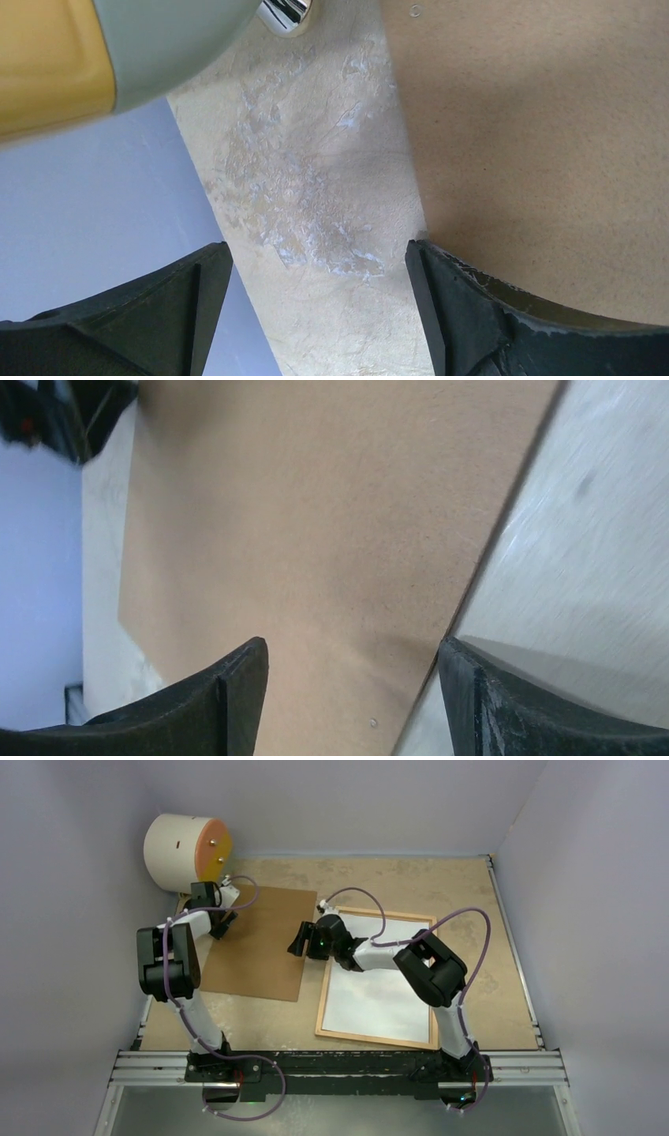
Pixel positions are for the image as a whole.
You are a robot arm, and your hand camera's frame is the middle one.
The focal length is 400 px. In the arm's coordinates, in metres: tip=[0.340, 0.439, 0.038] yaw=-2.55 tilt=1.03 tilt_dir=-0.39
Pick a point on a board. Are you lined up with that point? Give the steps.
Board: pixel (310, 516)
Spot straight below the gripper: (393, 636)
Offset right in the image ≈ -0.048 m
Offset up in the image ≈ 0.054 m
Image right, in the arm's axes = (cos(yaw), sin(yaw)) = (cos(-2.55), sin(-2.55)) = (-0.830, -0.558)
Image up, in the arm's axes = (-sin(yaw), cos(yaw)) = (0.558, -0.830)
Move = offset right × image right + offset up × image up = -0.048 × (-0.830, -0.558) + 0.054 × (0.558, -0.830) = (0.070, -0.018) m
Target = tip + move = (0.340, 0.439) + (0.070, -0.018) = (0.410, 0.421) m
Length of the move = √(0.070² + (-0.018)²) = 0.072 m
Lined up (within 0.02 m)? 0.072 ≥ 0.02, so no
